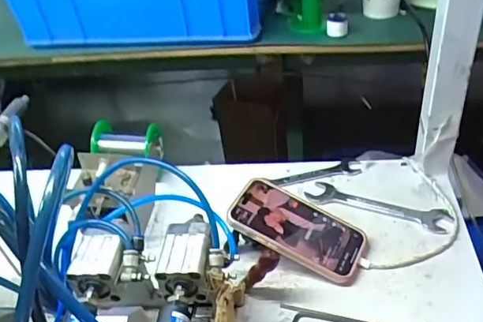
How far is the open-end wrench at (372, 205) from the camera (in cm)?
58.9
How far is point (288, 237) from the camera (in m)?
0.522
